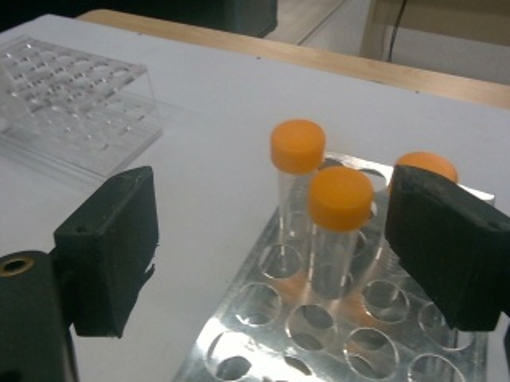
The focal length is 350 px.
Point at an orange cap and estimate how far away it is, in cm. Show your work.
Location: (298, 136)
Edge pixels: (297, 120), (297, 173)
Size in the image = 173 - 120 = 53 px
True size: about 2.1 cm
Depth = focal length * true size / size in the image = 350 * 2.1 / 53 = 13.9 cm
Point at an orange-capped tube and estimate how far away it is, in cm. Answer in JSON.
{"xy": [341, 189], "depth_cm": 11.2}
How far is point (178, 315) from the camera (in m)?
0.22
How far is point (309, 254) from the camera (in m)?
0.16
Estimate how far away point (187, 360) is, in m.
0.13
